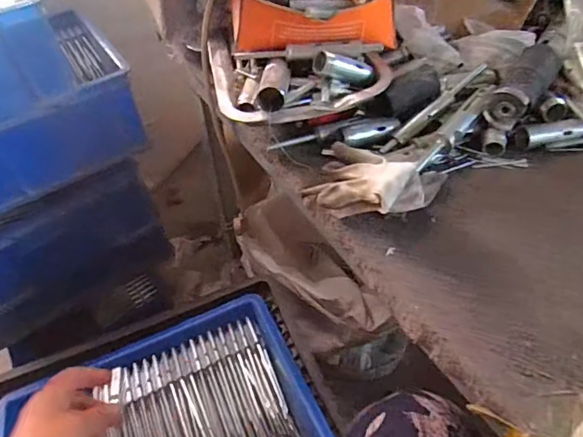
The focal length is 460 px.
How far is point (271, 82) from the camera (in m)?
0.464
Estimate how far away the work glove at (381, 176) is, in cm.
42.1
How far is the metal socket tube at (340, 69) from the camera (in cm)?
48.4
